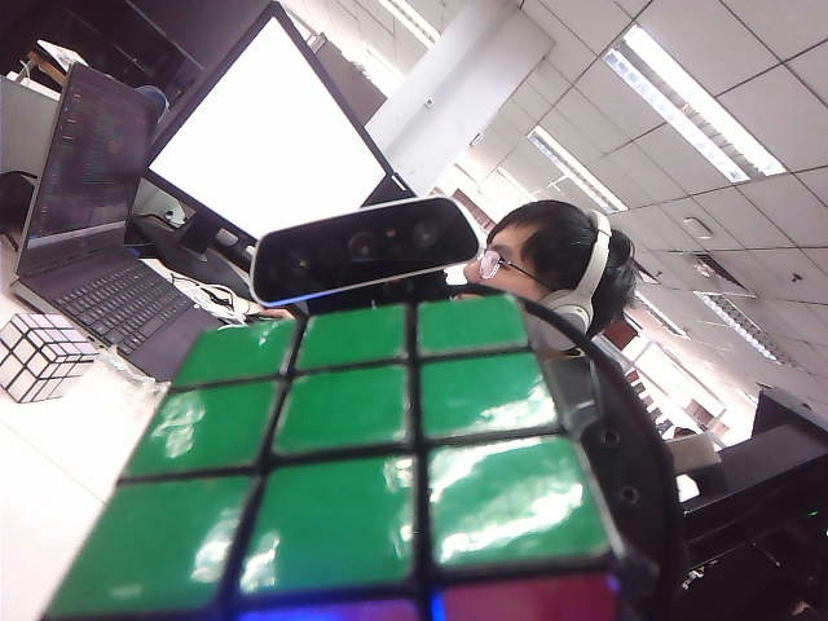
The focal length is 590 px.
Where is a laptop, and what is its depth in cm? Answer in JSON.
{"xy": [75, 271], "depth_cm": 77.2}
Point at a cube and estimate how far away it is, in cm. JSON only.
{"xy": [44, 355], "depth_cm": 51.4}
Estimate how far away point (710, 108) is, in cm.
336.2
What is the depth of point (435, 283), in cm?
18.6
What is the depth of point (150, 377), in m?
0.682
